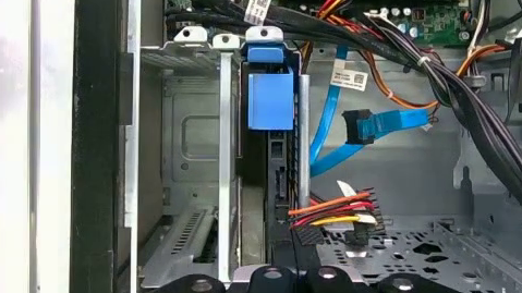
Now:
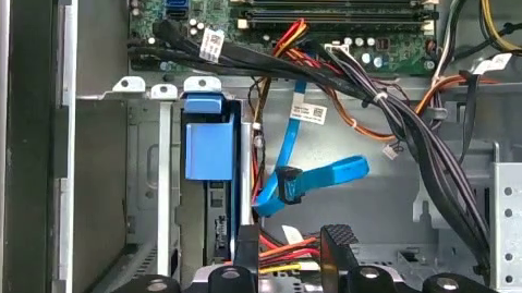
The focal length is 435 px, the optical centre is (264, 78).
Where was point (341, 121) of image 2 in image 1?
[378, 91]
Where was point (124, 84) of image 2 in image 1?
[186, 34]
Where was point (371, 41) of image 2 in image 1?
[407, 12]
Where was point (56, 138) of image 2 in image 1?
[121, 86]
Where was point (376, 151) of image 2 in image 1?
hidden
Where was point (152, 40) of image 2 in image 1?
[189, 9]
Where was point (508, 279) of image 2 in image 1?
out of view
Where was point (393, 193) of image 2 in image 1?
[428, 164]
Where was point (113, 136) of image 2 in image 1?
[152, 105]
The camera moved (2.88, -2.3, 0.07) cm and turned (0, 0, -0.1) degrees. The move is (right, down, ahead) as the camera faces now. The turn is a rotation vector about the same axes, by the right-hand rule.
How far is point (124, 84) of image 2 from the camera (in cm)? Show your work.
Match in image 1: (186, 34)
Lens distortion: small
Without the rotation = (186, 34) rotated by (0, 0, 0.1) degrees = (186, 34)
Parallax in x = 186 - 124 = 62 px
Pixels from centre = 186 - 264 = -78 px
Depth = (focal length × move right - pixels from centre × move ahead) / parallax = (435 × 2.88 - (-78) × 0.07) / 62 = (1252.8 - (-5.46)) / 62 = 1258.26 / 62 = 20.3 cm
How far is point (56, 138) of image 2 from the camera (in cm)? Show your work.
Match in image 1: (121, 86)
Lens distortion: small
Without the rotation = (121, 86) rotated by (0, 0, 0.1) degrees = (121, 86)
Parallax in x = 121 - 56 = 65 px
Pixels from centre = 121 - 264 = -143 px
Depth = (focal length × move right - pixels from centre × move ahead) / parallax = (435 × 2.88 - (-143) × 0.07) / 65 = (1252.8 - (-10.01)) / 65 = 1262.81 / 65 = 19.4 cm
